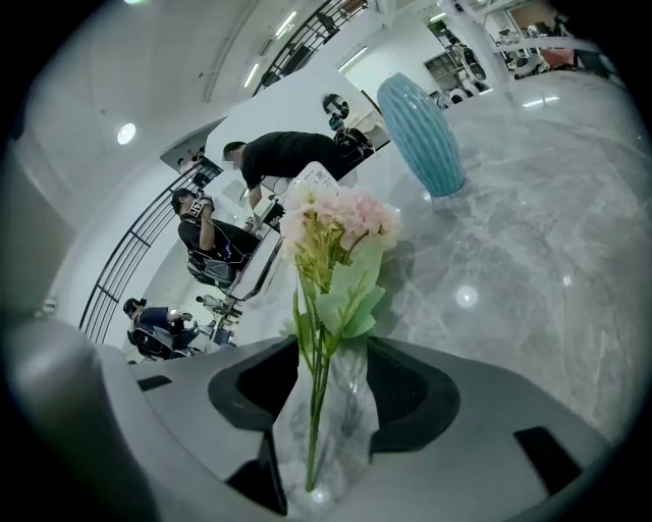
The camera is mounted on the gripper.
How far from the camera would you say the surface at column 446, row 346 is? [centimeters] ~7.9 cm
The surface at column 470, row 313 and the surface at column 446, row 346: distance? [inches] ~1.0 in
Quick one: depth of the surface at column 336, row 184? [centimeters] ~38.9 cm
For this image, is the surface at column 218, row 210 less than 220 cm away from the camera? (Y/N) N
